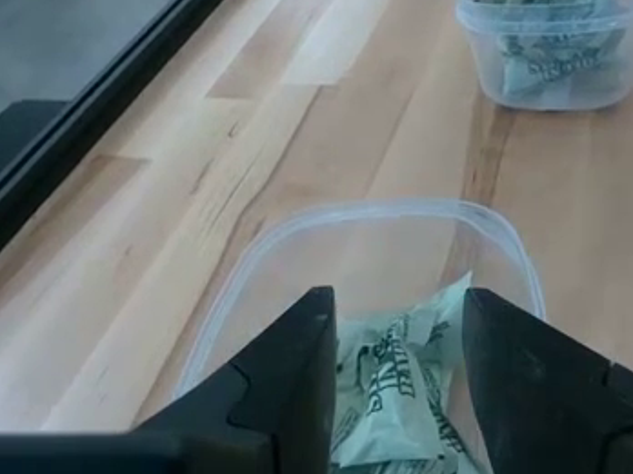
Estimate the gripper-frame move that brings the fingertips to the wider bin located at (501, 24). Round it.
The fingertips will meet the wider bin located at (501, 24) after a gripper-frame move of 0.05 meters to the right, 0.05 meters up and 0.15 meters forward.
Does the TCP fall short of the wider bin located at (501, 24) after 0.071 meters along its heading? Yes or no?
yes
